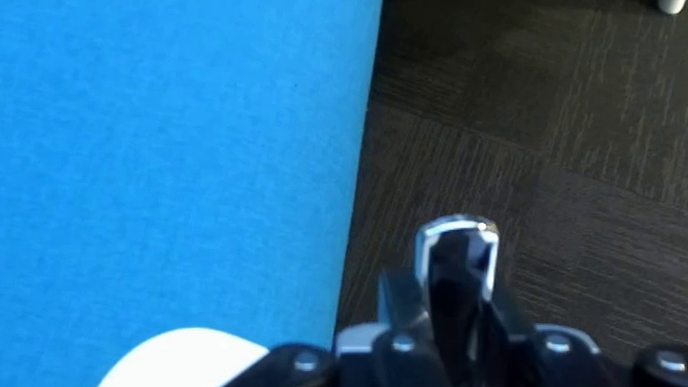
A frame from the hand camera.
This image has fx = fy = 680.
- The point at <141, 21> closer than 70 cm to the lens?
- yep
- Check which of the point at <589, 30> and the point at <642, 261> is farther from the camera.
- the point at <589, 30>
- Using depth, how far is the point at <147, 218> from the point at <589, 30>?
- 98 cm
- camera-to-point at <147, 218> minus camera-to-point at <385, 325>?
- 31 cm
- Give me the direct distance from the point at <642, 261> to the point at <385, 325>.
- 97 cm
- Camera-to-point at <190, 249> range?
- 44 cm
- Q: distance between the point at <198, 113> and the point at <141, 21>?
- 9 cm
